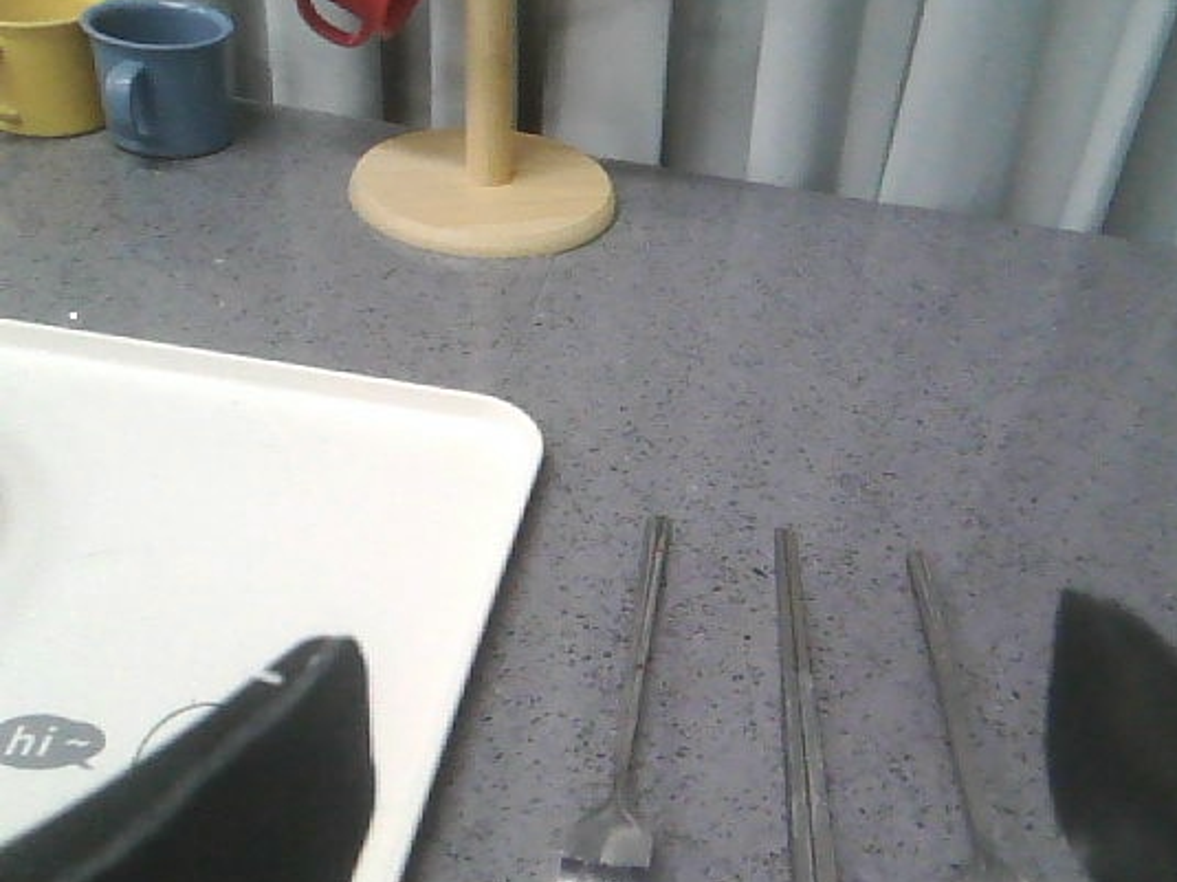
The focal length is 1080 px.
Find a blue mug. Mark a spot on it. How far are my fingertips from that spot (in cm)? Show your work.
Where the fingertips would meet: at (725, 707), depth ≈ 11.7 cm
Blue mug: at (159, 49), depth ≈ 57.3 cm
Ahead = object depth - fingertip depth = 57.3 - 11.7 = 45.6 cm
Right of the fingertips ≈ -28.5 cm
Down from the fingertips ≈ -22.1 cm
Distance = √(ahead² + right² + down²) = √(45.6² + (-28.5)² + (-22.1)²) = 58.1 cm
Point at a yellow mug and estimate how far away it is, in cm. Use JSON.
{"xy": [51, 100], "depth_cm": 60.3}
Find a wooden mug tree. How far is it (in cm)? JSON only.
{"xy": [487, 188], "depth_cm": 60.8}
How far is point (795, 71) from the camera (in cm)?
65.7
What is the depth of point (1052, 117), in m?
0.670
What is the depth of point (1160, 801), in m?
0.093
